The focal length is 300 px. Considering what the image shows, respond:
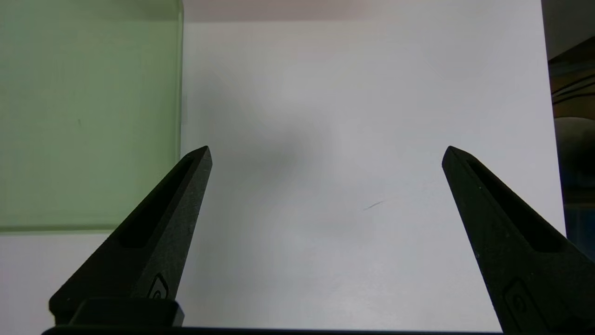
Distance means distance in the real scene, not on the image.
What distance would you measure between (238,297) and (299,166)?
0.475 ft

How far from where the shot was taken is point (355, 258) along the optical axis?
1.005 ft

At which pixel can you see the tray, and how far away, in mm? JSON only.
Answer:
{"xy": [83, 117], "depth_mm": 315}

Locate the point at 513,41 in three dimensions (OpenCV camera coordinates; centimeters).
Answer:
(24.3, -14.6, 34.0)

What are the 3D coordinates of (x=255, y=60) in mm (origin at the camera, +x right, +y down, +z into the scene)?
(-49, -119, 329)

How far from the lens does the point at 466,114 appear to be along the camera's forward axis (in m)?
0.328

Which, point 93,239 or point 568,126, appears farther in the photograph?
point 568,126

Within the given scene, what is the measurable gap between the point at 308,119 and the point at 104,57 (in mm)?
231

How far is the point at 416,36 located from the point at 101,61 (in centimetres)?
34.8

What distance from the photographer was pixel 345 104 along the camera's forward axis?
326 millimetres

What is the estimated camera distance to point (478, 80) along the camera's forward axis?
0.333 meters

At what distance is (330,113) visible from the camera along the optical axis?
0.324m

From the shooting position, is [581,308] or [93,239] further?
[93,239]

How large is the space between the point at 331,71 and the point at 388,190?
143mm

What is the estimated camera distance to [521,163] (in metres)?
0.323

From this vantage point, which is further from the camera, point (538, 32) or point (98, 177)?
point (538, 32)

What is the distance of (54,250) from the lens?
11.81 inches

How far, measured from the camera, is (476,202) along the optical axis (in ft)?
0.312
